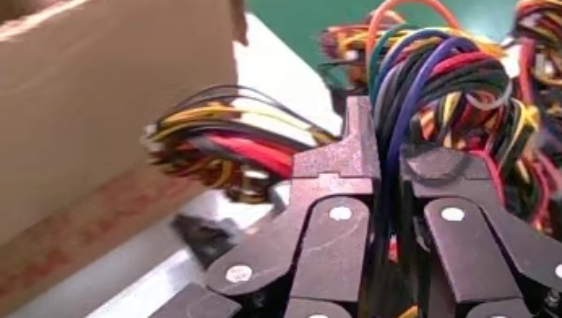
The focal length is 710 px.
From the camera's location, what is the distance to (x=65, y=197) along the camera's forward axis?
0.452 meters

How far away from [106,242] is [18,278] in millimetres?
69

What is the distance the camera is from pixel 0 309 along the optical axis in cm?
53.6

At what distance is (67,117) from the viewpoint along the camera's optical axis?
40.9 centimetres

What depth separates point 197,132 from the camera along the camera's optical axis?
347 millimetres

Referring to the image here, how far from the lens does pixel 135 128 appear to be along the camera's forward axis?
45.2 cm

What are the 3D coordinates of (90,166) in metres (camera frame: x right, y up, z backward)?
(-0.117, -0.004, -0.448)

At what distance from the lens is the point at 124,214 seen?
555 millimetres

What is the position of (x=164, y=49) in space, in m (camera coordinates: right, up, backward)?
(-0.068, 0.066, -0.424)

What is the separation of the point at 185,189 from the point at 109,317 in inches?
10.28

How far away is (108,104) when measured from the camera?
1.386ft

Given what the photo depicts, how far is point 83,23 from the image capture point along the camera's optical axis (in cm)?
37.6

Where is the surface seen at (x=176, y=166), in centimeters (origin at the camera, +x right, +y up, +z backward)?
(-5.5, -0.3, -38.5)

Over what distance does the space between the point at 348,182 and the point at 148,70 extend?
315mm

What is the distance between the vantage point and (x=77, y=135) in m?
0.423
